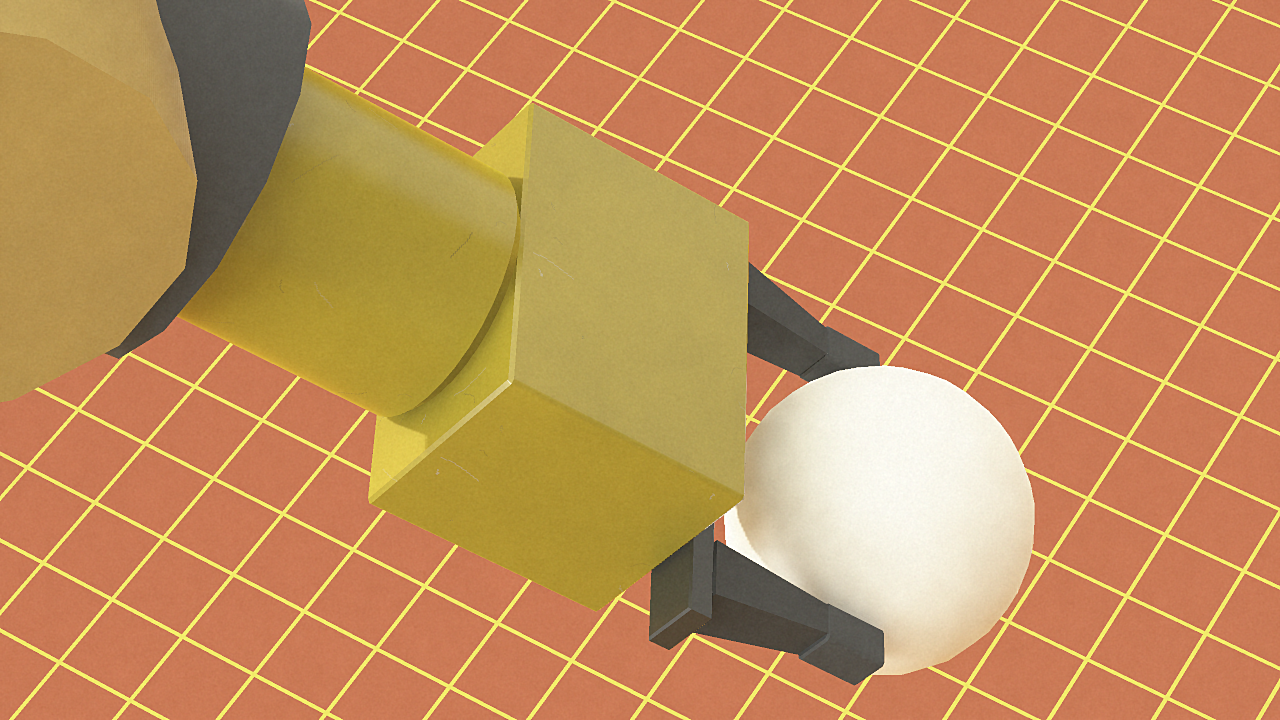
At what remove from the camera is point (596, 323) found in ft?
2.273

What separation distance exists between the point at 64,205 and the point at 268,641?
387 millimetres

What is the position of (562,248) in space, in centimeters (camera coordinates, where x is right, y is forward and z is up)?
(-1.5, 69.8, 2.2)

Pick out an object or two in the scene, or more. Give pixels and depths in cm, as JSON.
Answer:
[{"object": "ball", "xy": [890, 508], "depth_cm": 72.5}]

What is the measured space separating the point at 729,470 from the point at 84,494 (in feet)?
1.230

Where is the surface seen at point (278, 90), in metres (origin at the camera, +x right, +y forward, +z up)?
(-0.067, 0.647, 0.050)

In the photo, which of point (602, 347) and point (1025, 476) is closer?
point (602, 347)

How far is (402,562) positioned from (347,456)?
4.2 cm

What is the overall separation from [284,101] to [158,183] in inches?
1.50

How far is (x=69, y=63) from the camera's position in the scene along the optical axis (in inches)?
23.28

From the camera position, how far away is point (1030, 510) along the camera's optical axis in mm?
748

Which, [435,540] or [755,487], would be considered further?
[435,540]

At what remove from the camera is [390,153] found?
0.676 m

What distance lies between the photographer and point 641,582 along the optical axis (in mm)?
1001

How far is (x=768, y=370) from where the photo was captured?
1047 mm

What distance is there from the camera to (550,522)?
0.701 metres

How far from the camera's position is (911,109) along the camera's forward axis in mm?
1110

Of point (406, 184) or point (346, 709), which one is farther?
point (346, 709)
